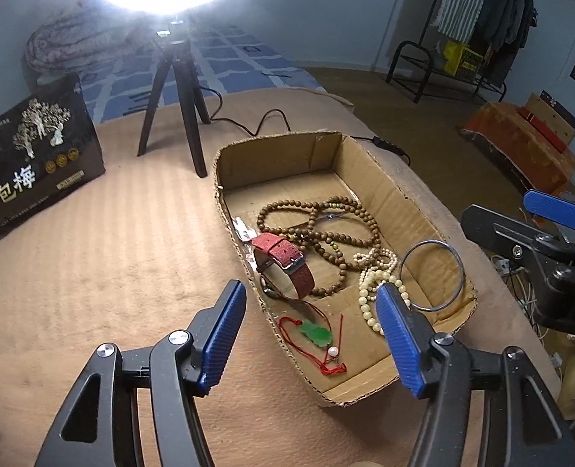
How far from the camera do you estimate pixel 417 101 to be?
4.763 ft

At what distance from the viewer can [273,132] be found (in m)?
0.407

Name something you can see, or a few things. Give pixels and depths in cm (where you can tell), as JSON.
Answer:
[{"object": "open cardboard box", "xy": [398, 193], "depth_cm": 26.5}, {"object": "pearl pin", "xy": [333, 352], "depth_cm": 20.5}, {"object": "metal bangle", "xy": [432, 274]}, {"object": "black tripod", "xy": [186, 97], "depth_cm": 27.8}, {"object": "red-strapped watch", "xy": [283, 257], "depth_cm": 19.9}, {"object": "cream bead bracelet", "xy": [368, 296]}]

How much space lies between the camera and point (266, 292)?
0.239m

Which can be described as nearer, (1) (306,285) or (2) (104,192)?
(1) (306,285)

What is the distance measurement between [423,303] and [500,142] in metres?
1.464

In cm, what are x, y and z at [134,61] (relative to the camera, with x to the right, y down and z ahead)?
(-53.8, -56.7, 64.3)

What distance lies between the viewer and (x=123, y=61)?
2.117ft

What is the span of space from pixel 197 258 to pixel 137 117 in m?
0.336

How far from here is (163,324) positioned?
0.212 metres

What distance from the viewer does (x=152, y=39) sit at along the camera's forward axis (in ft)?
2.301

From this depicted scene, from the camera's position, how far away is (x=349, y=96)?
1331 mm

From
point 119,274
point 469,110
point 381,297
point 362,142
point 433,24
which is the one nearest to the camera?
point 381,297

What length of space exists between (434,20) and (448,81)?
3.102ft

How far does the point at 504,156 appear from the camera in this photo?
3.536ft

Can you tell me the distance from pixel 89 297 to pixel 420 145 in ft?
4.374

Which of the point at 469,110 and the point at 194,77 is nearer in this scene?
the point at 194,77

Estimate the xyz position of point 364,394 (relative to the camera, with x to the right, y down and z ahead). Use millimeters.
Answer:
(47, 104, 141)
